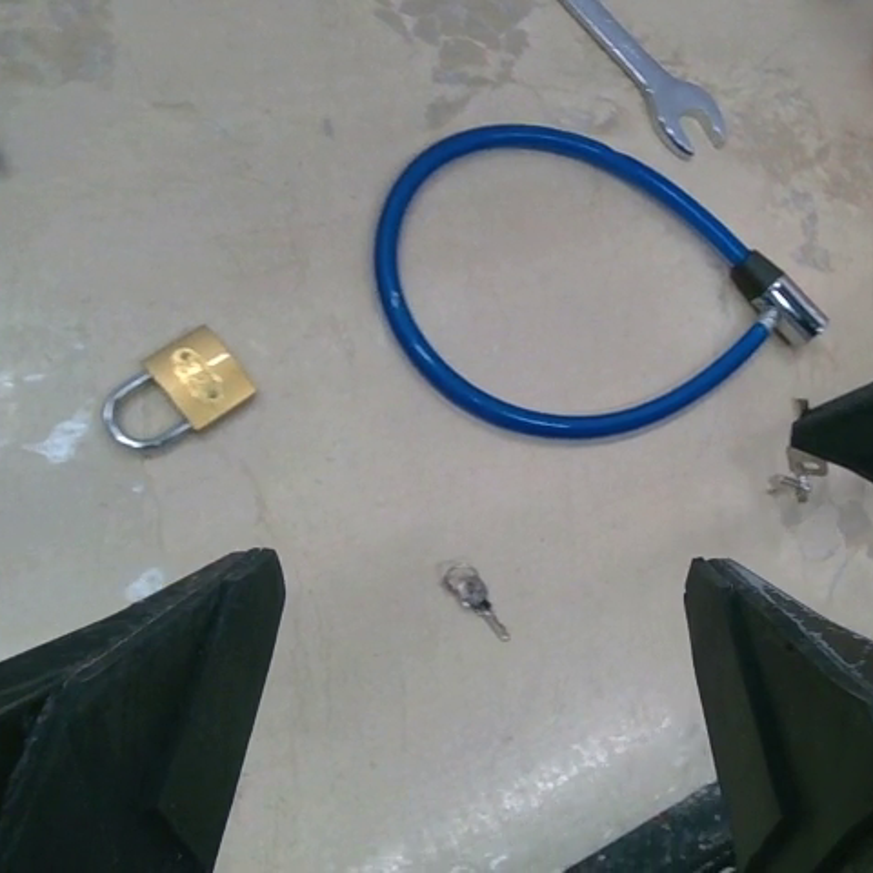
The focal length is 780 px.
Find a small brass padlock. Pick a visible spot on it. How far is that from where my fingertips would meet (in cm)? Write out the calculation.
Where the fingertips would meet: at (480, 572), depth ≈ 14.8 cm
Small brass padlock: at (191, 368), depth ≈ 32.4 cm
Forward = object depth − fingertip depth = 32.4 − 14.8 = 17.6 cm
Right of the fingertips ≈ -13.0 cm
Down from the fingertips ≈ -5.5 cm
Total distance = √(forward² + right² + down²) = √(17.6² + (-13.0)² + (-5.5)²) = 22.6 cm
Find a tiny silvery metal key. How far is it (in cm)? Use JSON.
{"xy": [464, 586], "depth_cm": 35.8}
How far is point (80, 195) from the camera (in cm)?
33.4
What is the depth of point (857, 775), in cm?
7.6
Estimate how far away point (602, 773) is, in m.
0.36
